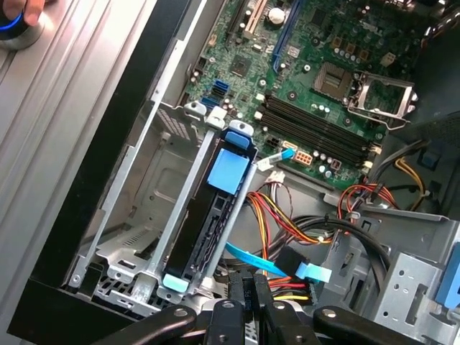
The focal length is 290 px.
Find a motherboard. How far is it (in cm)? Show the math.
Position in the image: (286, 65)
Opposite edges: (216, 22), (400, 113)
Size in pixels = sqrt((400 - 216)**2 + (113 - 22)**2) = 205 px
Real size ~ 24.4 cm
Distance from the camera = focal length * real size / size in pixels = 290 * 24.4 / 205 = 34.5 cm
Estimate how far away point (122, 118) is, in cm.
17.6
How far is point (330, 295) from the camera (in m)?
0.311
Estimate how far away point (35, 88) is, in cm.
34.5
